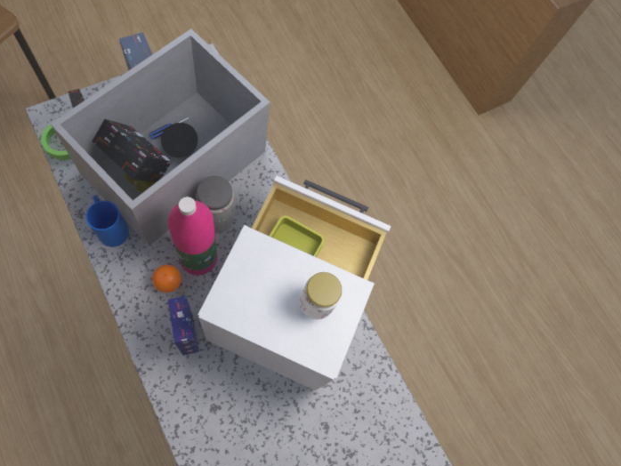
distance the jar at pixel (x=217, y=201) and the box at pixel (x=183, y=325)
Measure in m. Roughly is fine. Digits only.

0.3

Is the distance from the camera to point (x=254, y=211) smaller than the distance from the camera to the box at pixel (x=183, y=325)?

no

what depth is the jar at pixel (x=217, y=201) at
Measure in m. Roughly is fine. Digits only.

1.2

Find which of point (x=5, y=25) and point (x=184, y=98) lies farther from the camera.

point (x=5, y=25)

For this image, is the camera closer to point (x=64, y=209) or not, when compared with point (x=249, y=253)?

no

